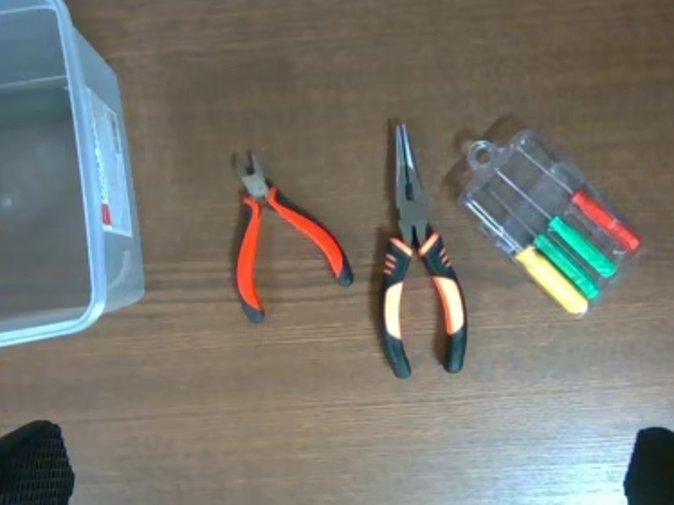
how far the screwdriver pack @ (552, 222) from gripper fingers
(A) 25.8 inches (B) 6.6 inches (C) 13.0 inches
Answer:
C
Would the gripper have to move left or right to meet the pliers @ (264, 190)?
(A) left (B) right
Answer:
A
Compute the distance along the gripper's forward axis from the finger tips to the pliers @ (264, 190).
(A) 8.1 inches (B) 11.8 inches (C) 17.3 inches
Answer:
B
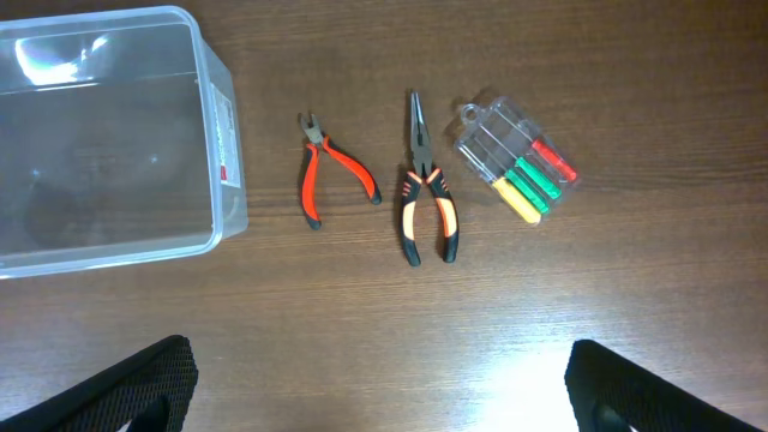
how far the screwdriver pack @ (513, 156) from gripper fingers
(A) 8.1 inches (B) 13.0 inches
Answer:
B
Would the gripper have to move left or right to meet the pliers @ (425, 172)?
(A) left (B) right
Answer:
B
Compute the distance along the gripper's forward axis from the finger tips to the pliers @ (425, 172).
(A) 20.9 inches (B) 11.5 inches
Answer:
B
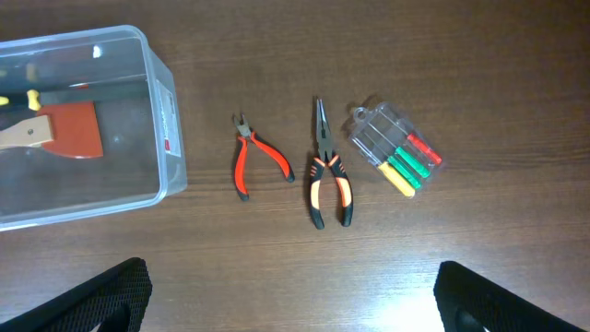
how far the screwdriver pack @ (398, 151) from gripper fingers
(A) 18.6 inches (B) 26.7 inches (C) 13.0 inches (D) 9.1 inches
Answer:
C
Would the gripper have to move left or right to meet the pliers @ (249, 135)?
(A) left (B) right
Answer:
A
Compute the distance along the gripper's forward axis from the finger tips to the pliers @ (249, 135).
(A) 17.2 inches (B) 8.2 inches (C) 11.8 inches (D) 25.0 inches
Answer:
C
